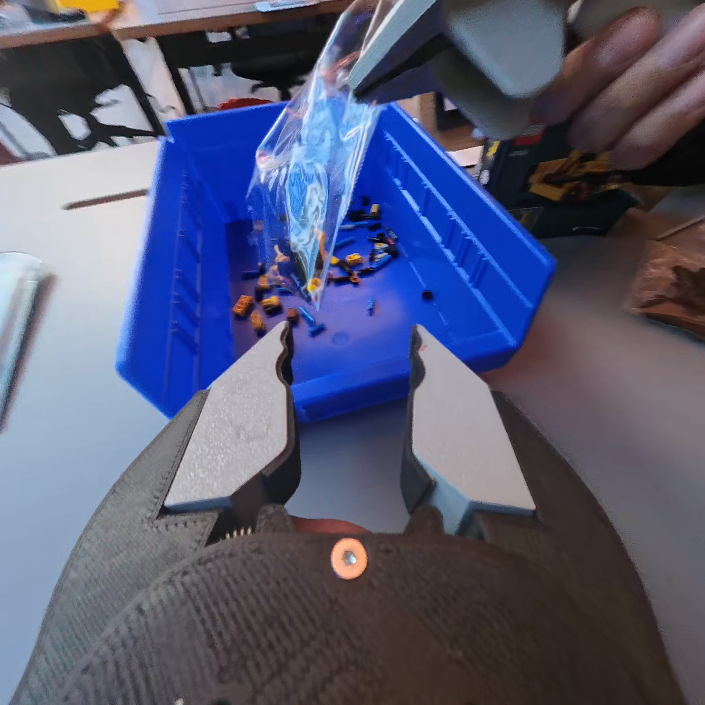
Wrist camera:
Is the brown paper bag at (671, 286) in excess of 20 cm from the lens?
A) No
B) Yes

B

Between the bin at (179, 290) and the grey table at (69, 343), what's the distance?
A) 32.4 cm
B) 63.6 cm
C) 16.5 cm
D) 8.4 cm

C

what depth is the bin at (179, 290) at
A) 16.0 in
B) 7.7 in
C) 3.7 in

B

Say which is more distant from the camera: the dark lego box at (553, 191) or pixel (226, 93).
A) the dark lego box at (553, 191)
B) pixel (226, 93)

B

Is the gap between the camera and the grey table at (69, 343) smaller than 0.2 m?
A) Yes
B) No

B

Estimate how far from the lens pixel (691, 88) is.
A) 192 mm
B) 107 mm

B

